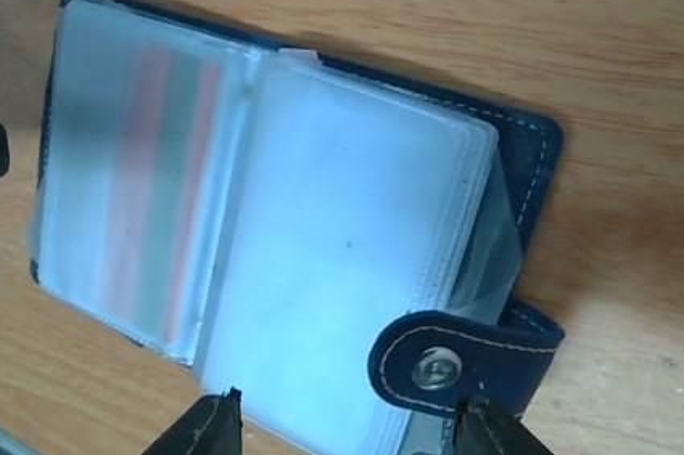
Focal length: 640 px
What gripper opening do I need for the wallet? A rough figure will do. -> Approximately 94 millimeters.
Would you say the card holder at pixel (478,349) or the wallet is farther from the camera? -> The wallet lies farther out.
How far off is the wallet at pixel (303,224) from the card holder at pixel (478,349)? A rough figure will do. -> Best guess: 55 millimeters.
